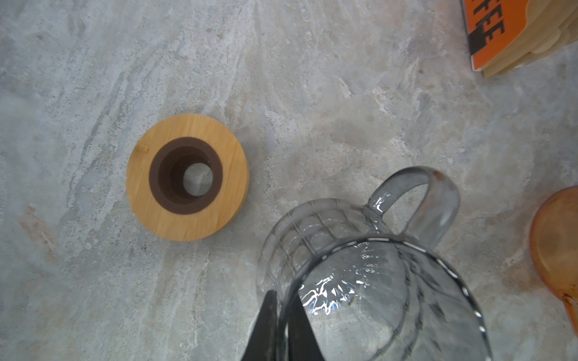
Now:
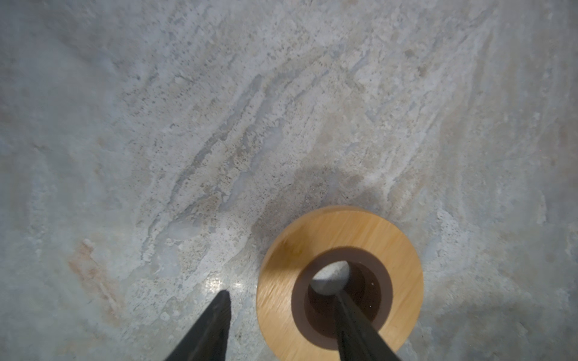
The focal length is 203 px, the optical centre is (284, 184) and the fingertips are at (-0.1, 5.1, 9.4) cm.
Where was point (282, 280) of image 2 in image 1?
[141, 173]
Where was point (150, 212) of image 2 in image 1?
[69, 172]
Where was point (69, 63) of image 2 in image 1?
[15, 102]
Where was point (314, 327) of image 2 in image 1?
[171, 201]
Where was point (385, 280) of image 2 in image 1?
[211, 153]
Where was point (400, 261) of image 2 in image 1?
[218, 137]
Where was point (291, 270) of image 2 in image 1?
[145, 164]
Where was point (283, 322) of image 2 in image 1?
[148, 202]
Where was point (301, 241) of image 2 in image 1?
[146, 143]
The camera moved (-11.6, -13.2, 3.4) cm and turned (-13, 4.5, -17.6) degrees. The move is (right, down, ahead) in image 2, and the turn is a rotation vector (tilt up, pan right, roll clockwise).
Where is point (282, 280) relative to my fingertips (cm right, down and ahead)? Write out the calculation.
Same point in image 1: (141, 173)
Lens distortion: small
Without the rotation = (141, 173) rotated by (13, -4.5, 17.6) degrees = (124, 72)
Shift in y = 72 - 280 = -208 px
Pixels from centre = 72 - 184 = -112 px
Depth = (focal length · move down - pixels from centre · move ahead) / shift = (203 · (-13.2) - (-112) · 3.4) / (-208) = (-2679.6 - (-380.8)) / (-208) = -2298.8 / (-208) = 11.1 cm
Right of the camera ≈ -0.1 cm
Down from the camera ≈ 4.9 cm
From the fingertips = (right, down, depth) - fingertips = (-0.1, 4.9, 11.1) - (-0.1, 5.1, 9.4) = (0.0, -0.2, 1.7) cm
If I closed now, would that point be between the fingertips? no
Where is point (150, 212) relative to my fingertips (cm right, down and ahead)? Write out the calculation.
Same point in image 1: (69, 172)
Lens distortion: small
Without the rotation = (69, 172) rotated by (13, -4.5, 17.6) degrees = (35, 40)
Shift in y = 40 - 212 = -172 px
Pixels from centre = 40 - 184 = -144 px
Depth = (focal length · move down - pixels from centre · move ahead) / shift = (203 · (-13.2) - (-144) · 3.4) / (-172) = (-2679.6 - (-489.6)) / (-172) = -2190 / (-172) = 12.7 cm
Right of the camera ≈ -8.4 cm
Down from the camera ≈ 1.6 cm
From the fingertips = (right, down, depth) - fingertips = (-8.4, 1.6, 12.7) - (-0.1, 5.1, 9.4) = (-8.3, -3.5, 3.3) cm
If I closed now, would that point be between the fingertips? no
